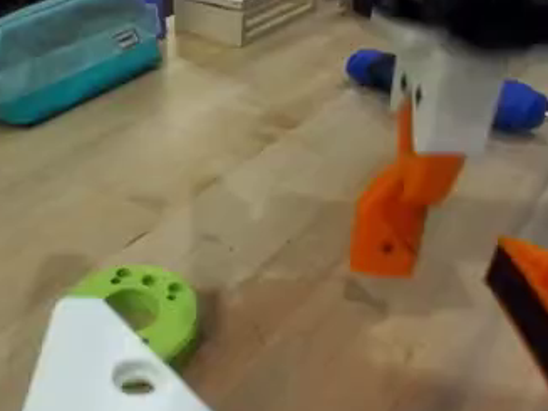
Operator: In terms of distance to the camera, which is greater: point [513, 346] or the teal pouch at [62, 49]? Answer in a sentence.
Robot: The teal pouch at [62, 49] is further.
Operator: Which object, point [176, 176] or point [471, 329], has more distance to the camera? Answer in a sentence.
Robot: The farther one is point [176, 176].
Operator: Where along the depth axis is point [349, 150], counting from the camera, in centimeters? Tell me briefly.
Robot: Roughly 58.6 centimeters.
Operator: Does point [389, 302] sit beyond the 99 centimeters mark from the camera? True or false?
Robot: false
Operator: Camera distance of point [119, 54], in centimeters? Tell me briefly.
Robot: Somewhere near 67.3 centimeters.
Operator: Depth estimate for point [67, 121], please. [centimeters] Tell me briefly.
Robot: 60.6 centimeters from the camera.
